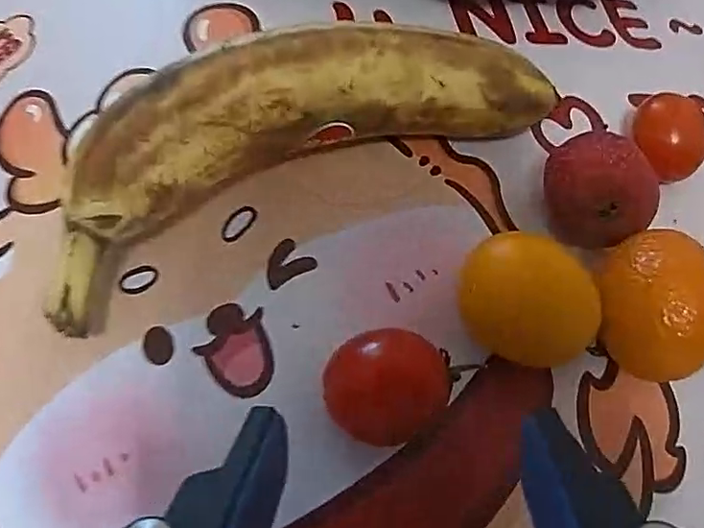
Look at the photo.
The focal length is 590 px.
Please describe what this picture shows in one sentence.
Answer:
A gripper is positioned above a cartoon-printed surface on which a browning banana and several round red, orange and yellow fruits are placed.
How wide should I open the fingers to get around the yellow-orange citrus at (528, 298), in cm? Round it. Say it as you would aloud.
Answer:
four centimetres
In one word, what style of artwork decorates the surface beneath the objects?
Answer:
Cartoon
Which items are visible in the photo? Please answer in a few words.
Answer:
Banana, round fruits, gripper jaws, cartoon-printed surface
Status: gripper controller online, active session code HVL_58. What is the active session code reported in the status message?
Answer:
The active session code is HVL_58.
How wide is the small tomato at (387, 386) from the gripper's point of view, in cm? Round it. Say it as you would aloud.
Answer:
three centimetres
